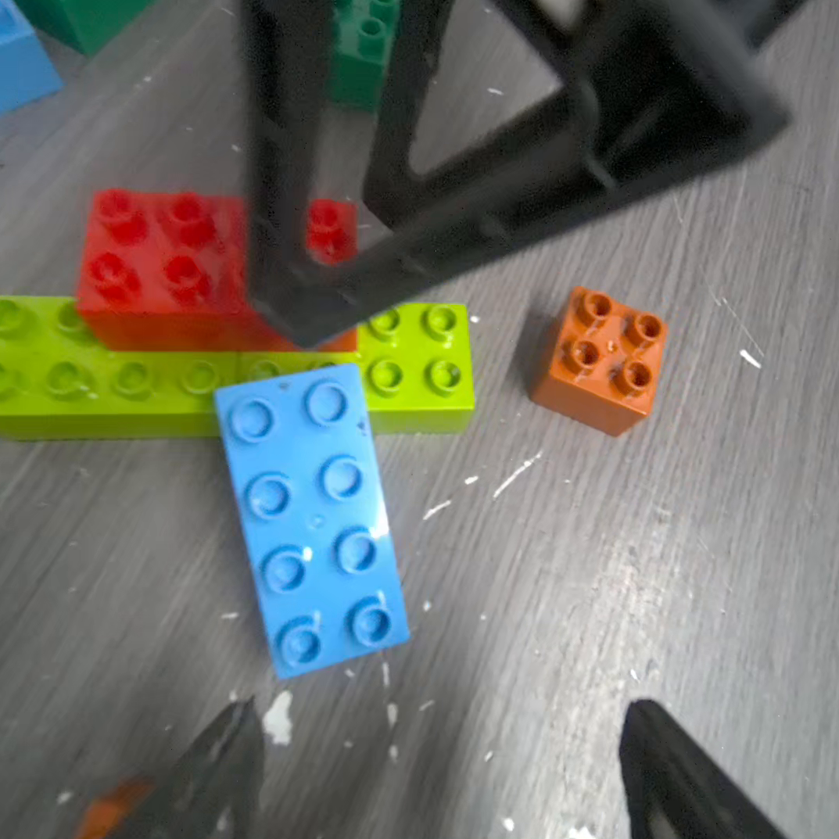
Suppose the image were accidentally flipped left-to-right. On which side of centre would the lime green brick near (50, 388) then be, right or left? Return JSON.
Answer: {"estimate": "right"}
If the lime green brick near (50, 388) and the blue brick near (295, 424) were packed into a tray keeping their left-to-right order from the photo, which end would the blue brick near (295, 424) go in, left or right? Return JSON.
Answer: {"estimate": "right"}
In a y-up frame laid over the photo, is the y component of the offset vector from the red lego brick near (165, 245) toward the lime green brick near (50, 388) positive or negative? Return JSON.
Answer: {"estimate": "negative"}
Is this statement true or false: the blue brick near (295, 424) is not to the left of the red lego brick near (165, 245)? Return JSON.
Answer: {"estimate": "true"}
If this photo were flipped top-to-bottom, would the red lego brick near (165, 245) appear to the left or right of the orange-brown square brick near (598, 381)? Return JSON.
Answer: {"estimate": "left"}
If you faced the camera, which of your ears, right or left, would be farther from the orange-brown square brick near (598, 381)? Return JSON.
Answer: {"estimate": "right"}
